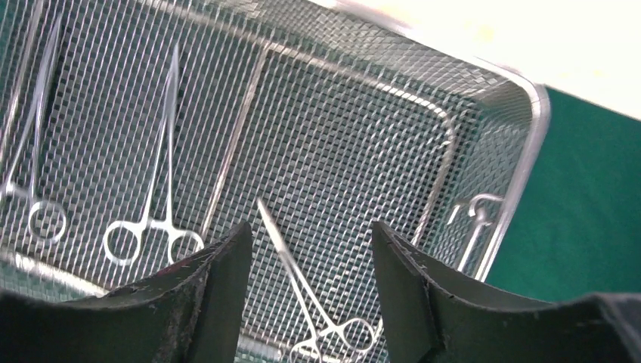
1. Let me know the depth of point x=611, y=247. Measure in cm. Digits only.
25.2
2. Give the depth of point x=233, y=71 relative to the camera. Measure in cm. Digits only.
23.0
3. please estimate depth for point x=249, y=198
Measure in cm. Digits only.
24.0
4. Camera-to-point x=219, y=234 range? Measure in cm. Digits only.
24.1
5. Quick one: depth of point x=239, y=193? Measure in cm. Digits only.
23.9
